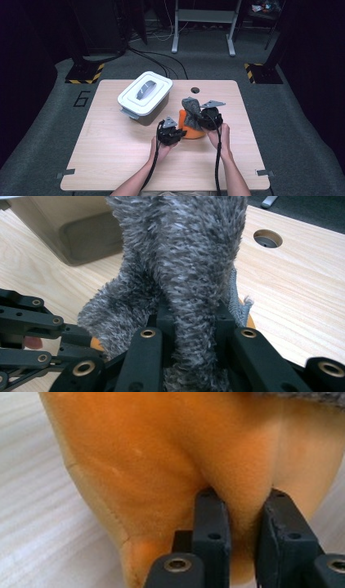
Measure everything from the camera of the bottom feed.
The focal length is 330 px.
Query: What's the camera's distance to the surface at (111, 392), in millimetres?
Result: The depth is 101 millimetres.
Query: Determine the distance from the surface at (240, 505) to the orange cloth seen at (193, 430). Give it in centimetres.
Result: Estimated: 2.7 centimetres.
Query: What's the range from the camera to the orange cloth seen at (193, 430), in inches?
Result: The orange cloth seen at (193, 430) sits about 4.0 inches away.
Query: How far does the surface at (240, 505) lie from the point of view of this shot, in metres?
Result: 0.093 metres from the camera.
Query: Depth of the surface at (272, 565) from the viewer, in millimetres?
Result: About 77 millimetres from the camera.
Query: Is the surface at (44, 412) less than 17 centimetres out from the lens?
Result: no
